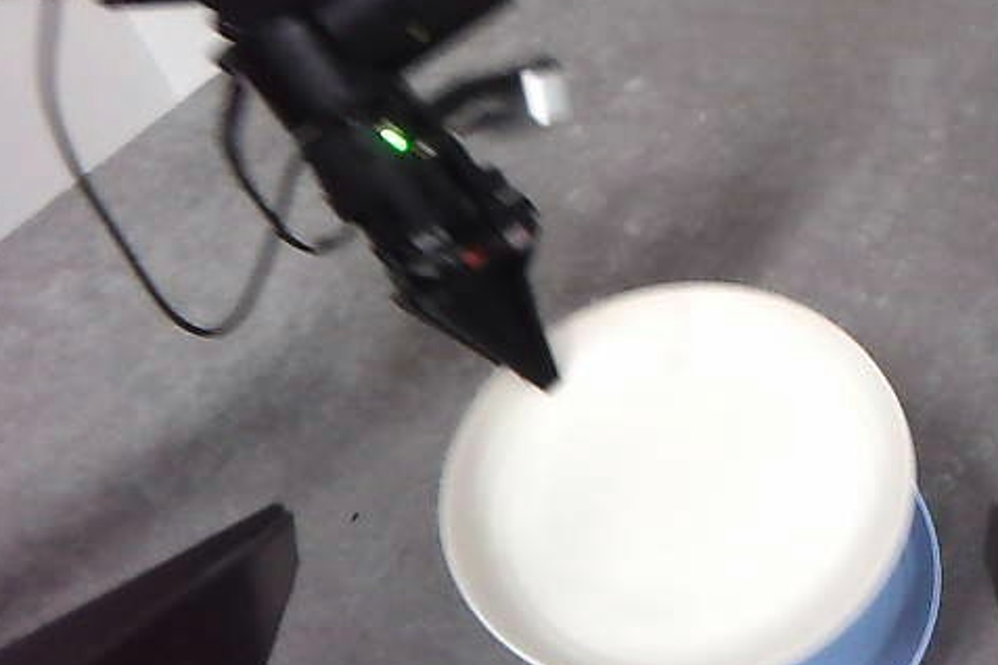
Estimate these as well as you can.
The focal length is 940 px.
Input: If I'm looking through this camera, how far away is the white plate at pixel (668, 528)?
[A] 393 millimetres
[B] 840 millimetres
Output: [A] 393 millimetres
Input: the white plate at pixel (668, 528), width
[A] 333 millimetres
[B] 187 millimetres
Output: [B] 187 millimetres
